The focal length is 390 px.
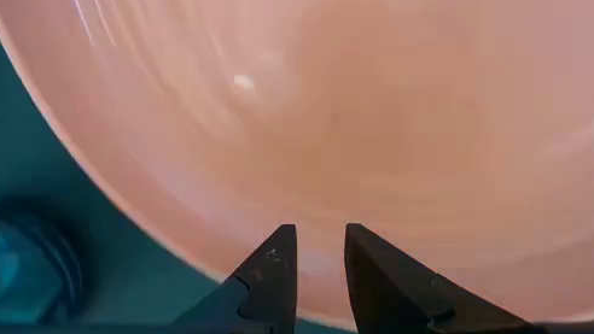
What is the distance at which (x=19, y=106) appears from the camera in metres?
0.14

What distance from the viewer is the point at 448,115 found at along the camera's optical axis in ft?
0.46

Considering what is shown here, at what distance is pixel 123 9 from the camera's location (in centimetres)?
13.2

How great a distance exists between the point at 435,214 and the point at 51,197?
0.15 meters

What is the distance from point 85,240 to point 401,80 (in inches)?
5.41

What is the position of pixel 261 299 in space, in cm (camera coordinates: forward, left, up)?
(6.4, 0.6, -2.2)

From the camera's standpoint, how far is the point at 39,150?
0.15 meters

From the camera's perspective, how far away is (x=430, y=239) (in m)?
0.15

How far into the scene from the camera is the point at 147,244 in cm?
15.4

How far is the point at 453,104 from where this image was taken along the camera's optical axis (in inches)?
5.43

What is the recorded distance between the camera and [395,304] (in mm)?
67

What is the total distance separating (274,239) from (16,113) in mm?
118

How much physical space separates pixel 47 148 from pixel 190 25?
0.07 m

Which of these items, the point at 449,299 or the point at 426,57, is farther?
the point at 426,57

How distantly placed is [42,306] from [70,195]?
45mm

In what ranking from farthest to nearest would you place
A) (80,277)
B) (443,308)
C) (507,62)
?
1. (80,277)
2. (507,62)
3. (443,308)

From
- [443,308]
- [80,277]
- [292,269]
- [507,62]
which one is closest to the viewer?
[443,308]

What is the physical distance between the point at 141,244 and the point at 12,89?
0.07m

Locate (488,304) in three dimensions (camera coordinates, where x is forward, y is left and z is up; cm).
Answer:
(6.2, -3.1, -2.2)

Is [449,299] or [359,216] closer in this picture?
[449,299]

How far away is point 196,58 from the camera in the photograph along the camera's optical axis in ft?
0.45

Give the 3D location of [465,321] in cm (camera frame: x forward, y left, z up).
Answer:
(5.7, -2.5, -2.3)

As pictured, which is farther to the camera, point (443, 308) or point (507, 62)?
point (507, 62)
